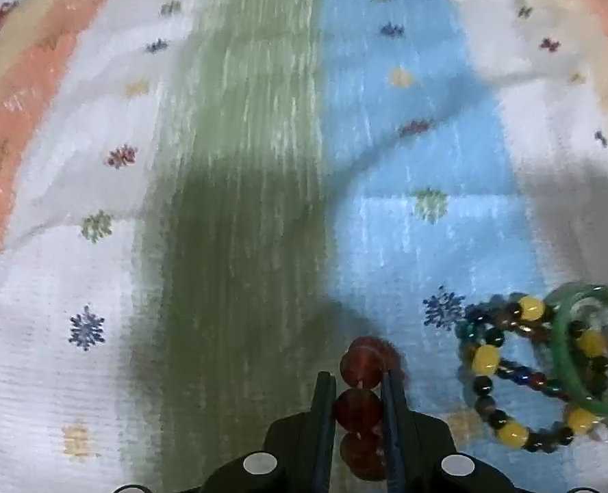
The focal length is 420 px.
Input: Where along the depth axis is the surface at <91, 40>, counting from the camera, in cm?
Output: I'd say 32.3 cm.
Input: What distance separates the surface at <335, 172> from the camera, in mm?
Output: Around 238 mm.
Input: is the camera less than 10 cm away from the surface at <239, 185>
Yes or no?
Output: No
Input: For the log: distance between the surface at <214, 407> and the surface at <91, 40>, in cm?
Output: It comes to 34.2 cm.
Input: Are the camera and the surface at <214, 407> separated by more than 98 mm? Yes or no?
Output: Yes
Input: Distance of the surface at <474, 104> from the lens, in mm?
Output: Its depth is about 254 mm.
